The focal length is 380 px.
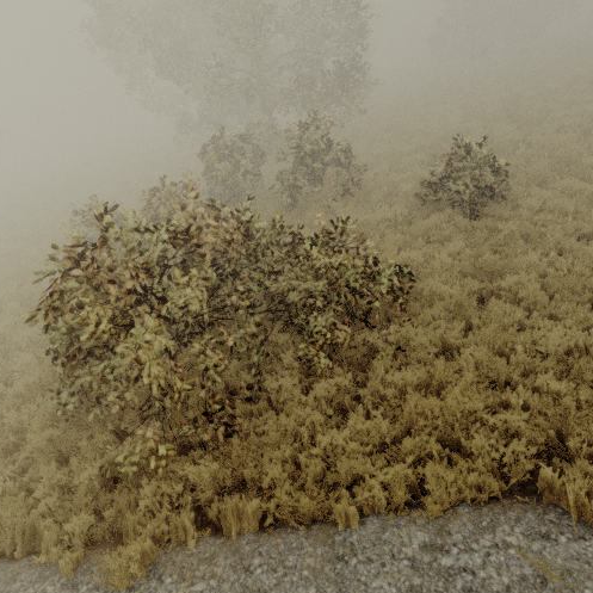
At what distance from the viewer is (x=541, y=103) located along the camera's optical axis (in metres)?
19.5

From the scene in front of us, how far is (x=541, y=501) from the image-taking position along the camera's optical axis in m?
4.12

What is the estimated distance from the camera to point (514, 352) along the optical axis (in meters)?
6.26

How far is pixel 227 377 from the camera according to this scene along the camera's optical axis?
6.49 metres

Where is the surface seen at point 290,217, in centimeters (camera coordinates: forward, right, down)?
(1367, -23, -278)

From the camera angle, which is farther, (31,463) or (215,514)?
(31,463)

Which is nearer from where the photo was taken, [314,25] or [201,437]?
[201,437]

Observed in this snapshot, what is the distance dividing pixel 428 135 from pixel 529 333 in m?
15.2

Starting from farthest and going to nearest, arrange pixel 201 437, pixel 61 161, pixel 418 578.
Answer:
pixel 61 161
pixel 201 437
pixel 418 578

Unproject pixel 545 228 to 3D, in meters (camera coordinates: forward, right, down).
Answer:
(9.37, 5.98, -1.61)

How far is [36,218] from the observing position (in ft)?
72.5

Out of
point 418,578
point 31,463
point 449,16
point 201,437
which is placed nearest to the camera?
point 418,578

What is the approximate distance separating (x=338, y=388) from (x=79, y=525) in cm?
418

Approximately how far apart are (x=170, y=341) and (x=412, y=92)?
109ft

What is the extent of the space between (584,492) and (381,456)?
2.13m

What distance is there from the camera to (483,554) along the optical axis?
144 inches

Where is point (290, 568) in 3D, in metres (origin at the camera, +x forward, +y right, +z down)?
(3.88, -0.06, 2.82)

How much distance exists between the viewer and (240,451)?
5.08 m

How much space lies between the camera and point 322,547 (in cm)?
402

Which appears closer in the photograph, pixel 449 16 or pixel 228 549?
pixel 228 549

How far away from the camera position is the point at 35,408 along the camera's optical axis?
714cm

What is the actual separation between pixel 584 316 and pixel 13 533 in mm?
9132

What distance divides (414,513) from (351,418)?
1.56 metres
